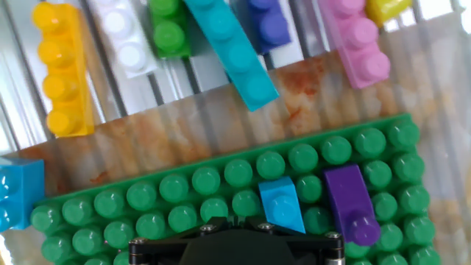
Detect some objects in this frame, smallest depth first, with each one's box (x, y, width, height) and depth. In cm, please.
1. blue toy block: [259, 177, 46, 56]; 28.5 cm
2. blue toy block: [184, 0, 95, 111]; 28.5 cm
3. purple toy block: [324, 165, 56, 81]; 30.1 cm
4. purple toy block: [248, 0, 43, 54]; 30.2 cm
5. pink toy block: [319, 0, 71, 88]; 30.5 cm
6. yellow toy block: [32, 2, 62, 135]; 30.6 cm
7. green toy block: [149, 0, 42, 58]; 31.1 cm
8. blue toy block: [0, 158, 45, 74]; 31.7 cm
9. green building block baseplate: [31, 114, 409, 151]; 33.3 cm

